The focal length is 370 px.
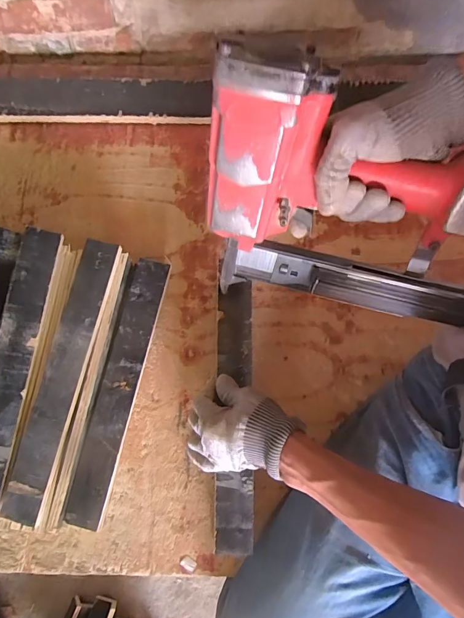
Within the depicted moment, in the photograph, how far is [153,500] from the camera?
0.48m

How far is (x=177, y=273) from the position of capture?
1.862 ft

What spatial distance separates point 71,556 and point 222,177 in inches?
20.25

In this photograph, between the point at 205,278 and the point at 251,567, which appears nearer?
the point at 251,567

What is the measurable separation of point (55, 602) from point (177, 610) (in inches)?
15.18

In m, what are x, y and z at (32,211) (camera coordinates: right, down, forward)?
(-0.317, -0.152, 0.587)

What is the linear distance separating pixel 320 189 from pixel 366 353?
0.31m

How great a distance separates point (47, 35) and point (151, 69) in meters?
0.18

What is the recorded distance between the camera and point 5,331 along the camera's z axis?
462 mm

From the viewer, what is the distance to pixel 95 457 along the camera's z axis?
462 millimetres

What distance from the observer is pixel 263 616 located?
0.40 m

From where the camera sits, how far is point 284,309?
1.861 feet

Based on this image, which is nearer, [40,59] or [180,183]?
[180,183]

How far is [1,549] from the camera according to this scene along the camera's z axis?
0.46m

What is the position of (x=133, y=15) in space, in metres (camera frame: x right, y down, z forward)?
(-0.161, -0.468, 0.638)

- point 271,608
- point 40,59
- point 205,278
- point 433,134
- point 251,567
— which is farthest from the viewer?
point 40,59

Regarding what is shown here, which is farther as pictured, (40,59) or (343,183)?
(40,59)

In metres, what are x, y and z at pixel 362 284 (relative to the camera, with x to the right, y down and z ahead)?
(0.144, -0.024, 0.423)

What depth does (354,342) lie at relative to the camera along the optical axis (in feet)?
1.82

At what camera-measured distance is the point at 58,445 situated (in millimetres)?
443

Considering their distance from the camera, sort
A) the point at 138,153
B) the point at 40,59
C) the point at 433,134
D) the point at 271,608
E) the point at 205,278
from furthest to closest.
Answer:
the point at 40,59
the point at 138,153
the point at 205,278
the point at 271,608
the point at 433,134

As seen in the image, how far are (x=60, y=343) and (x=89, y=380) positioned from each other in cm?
6.1

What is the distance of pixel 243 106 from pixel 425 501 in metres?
0.35
